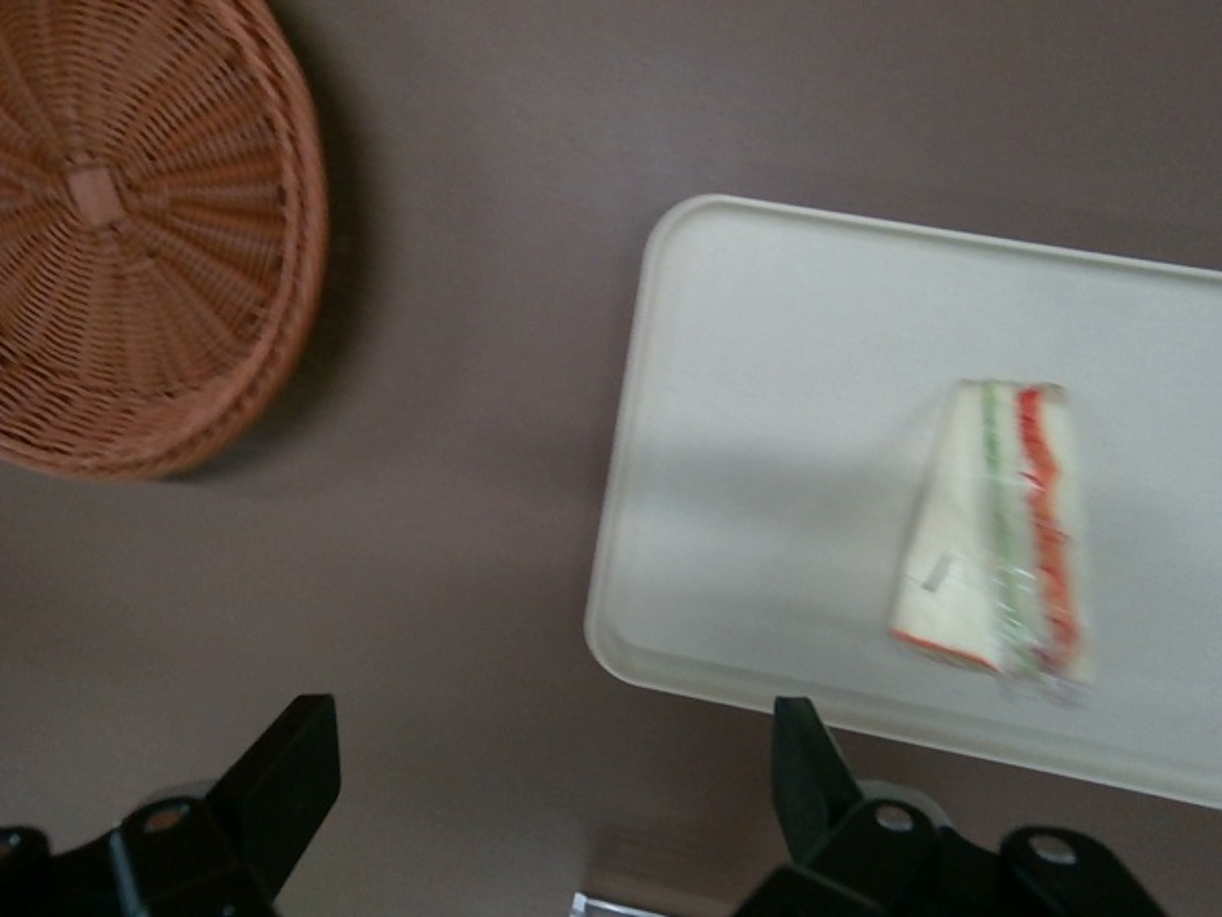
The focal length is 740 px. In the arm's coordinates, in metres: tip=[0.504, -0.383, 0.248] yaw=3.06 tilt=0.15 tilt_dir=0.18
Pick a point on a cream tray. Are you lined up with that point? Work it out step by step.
Cream tray: at (764, 457)
Where the gripper would land: (657, 474)
Gap right in the image ≈ 0.056 m
Gap up in the image ≈ 0.011 m
Image right, in the arm's axes = (cos(yaw), sin(yaw)) = (cos(3.06), sin(3.06)) = (-0.997, 0.082)
Image up, in the arm's axes = (-sin(yaw), cos(yaw)) = (-0.082, -0.997)
Move = gap right · image right + gap up · image up = 0.056 · (-0.997, 0.082) + 0.011 · (-0.082, -0.997) = (-0.057, -0.006) m
Target = tip + move = (0.504, -0.383) + (-0.057, -0.006) = (0.447, -0.389) m
Distance to move = √((-0.057)² + (-0.006)²) = 0.057 m
Lined up (within 0.02 m)? 0.057 ≥ 0.02, so no
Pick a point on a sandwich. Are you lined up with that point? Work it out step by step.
Sandwich: at (995, 535)
Where the gripper would land: (657, 474)
Gap right in the image ≈ 0.174 m
Gap up in the image ≈ -0.029 m
Image right, in the arm's axes = (cos(yaw), sin(yaw)) = (cos(3.06), sin(3.06)) = (-0.997, 0.082)
Image up, in the arm's axes = (-sin(yaw), cos(yaw)) = (-0.082, -0.997)
Move = gap right · image right + gap up · image up = 0.174 · (-0.997, 0.082) + (-0.029) · (-0.082, -0.997) = (-0.171, 0.043) m
Target = tip + move = (0.504, -0.383) + (-0.171, 0.043) = (0.333, -0.340) m
Distance to move = √((-0.171)² + 0.043²) = 0.176 m
Lined up (within 0.02 m)? 0.176 ≥ 0.02, so no
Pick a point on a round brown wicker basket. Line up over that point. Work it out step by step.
Round brown wicker basket: at (132, 211)
Where the gripper would land: (657, 474)
Gap right in the image ≈ -0.280 m
Gap up in the image ≈ 0.143 m
Image right, in the arm's axes = (cos(yaw), sin(yaw)) = (cos(3.06), sin(3.06)) = (-0.997, 0.082)
Image up, in the arm's axes = (-sin(yaw), cos(yaw)) = (-0.082, -0.997)
Move = gap right · image right + gap up · image up = -0.280 · (-0.997, 0.082) + 0.143 · (-0.082, -0.997) = (0.267, -0.166) m
Target = tip + move = (0.504, -0.383) + (0.267, -0.166) = (0.771, -0.549) m
Distance to move = √(0.267² + (-0.166)²) = 0.314 m
Lined up already (within 0.02 m)? 0.314 ≥ 0.02, so no
